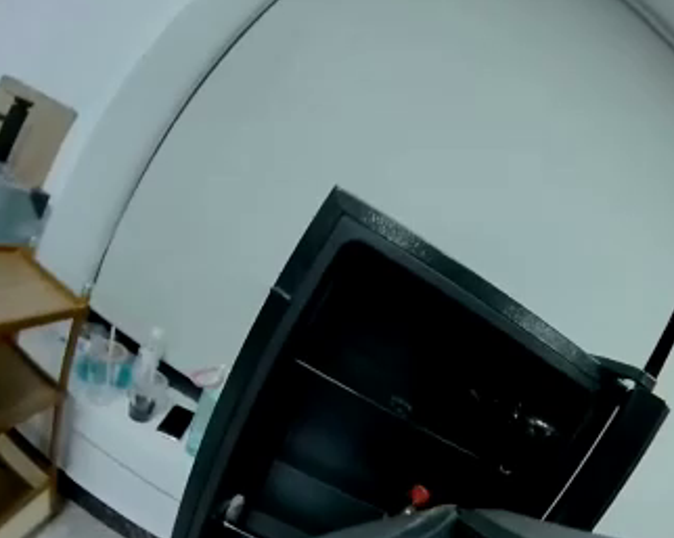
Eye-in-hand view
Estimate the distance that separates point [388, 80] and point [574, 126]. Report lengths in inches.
About 23.7 inches.
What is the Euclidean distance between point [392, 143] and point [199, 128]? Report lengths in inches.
About 22.8 inches.
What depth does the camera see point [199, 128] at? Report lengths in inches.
About 39.3 inches.
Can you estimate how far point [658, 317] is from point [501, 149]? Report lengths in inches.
About 31.6 inches.
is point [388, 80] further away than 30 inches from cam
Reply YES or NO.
YES.
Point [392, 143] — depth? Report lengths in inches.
About 35.8 inches.
